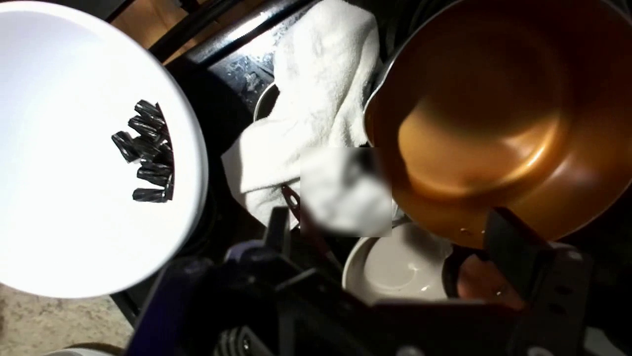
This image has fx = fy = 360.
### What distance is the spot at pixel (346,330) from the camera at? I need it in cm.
About 7.8 centimeters.

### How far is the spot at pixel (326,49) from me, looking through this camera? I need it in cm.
About 39.3 centimeters.

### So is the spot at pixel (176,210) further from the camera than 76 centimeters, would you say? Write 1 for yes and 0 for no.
0

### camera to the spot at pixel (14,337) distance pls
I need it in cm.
About 55.9 centimeters.

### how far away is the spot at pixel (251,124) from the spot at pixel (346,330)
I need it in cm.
About 35.6 centimeters.

